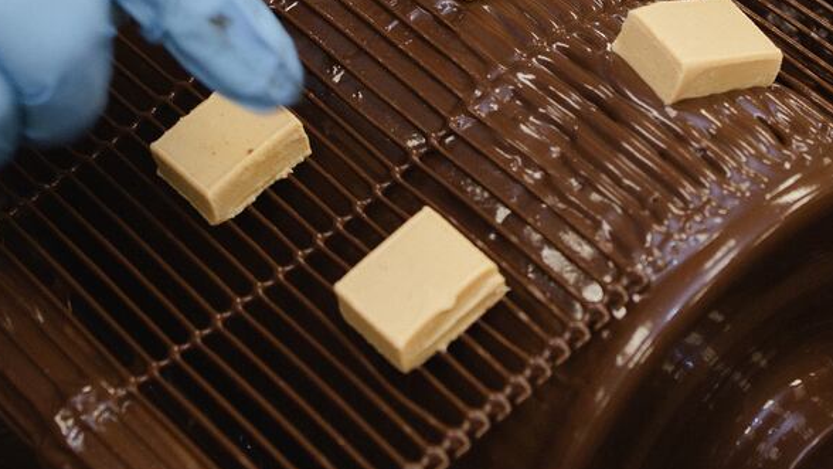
Q1. Check whether the width of the light tan candy square at x=418, y=291 is under 2 centimetres.
A1. no

